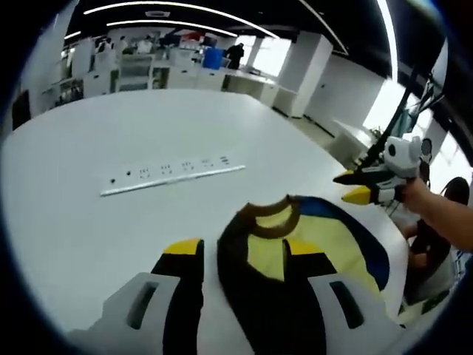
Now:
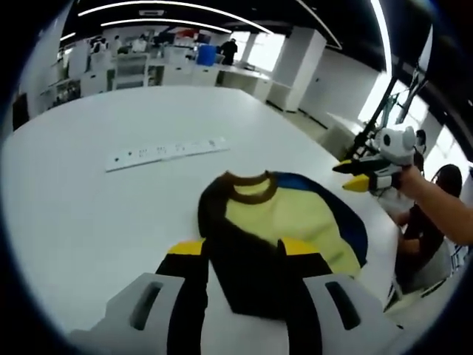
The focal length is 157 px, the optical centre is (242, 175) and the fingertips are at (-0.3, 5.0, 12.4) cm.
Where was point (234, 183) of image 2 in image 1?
[255, 214]
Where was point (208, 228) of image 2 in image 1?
[227, 267]
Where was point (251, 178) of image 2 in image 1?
[272, 206]
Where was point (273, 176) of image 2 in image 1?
[295, 201]
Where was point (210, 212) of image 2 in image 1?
[231, 256]
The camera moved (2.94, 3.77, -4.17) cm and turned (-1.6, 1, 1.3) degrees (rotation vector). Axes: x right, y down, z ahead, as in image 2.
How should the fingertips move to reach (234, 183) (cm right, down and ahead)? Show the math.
Same point in image 1: (255, 214)
Lens distortion: small
With the camera's turn undone = (255, 214) rotated by (1.6, -1, -1.3) degrees = (253, 209)
Parallax in y = 209 - 183 = 26 px
Pixels from centre = 209 - 175 = 34 px
Depth = (focal length · move down - pixels from centre · move ahead) / parallax = (157 · 3.77 - 34 · (-4.17)) / 26 = (591.89 - (-141.78)) / 26 = 733.67 / 26 = 28.2 cm
Right of the camera = (x - centre x) · depth / focal length = (234 - 242) · 28.2 / 157 = -1.4 cm
Down from the camera = (y - centre y) · depth / focal length = (183 - 175) · 28.2 / 157 = 1.4 cm
From the fingertips = (right, down, depth) - fingertips = (-1.4, 1.4, 28.2) - (-0.3, 5.0, 12.4) = (-1.1, -3.6, 15.8) cm
Is that point where the fingertips would close? no
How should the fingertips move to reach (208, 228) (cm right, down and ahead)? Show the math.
Same point in image 1: (227, 267)
Lens distortion: too large to triangulate
Estimated depth ≈ 19.9 cm
Right of the camera ≈ -4.7 cm
Down from the camera ≈ 7.2 cm
From the fingertips = (right, down, depth) - fingertips = (-4.7, 7.2, 19.9) - (-0.3, 5.0, 12.4) = (-4.4, 2.2, 7.5) cm
Is that point where the fingertips would close? no
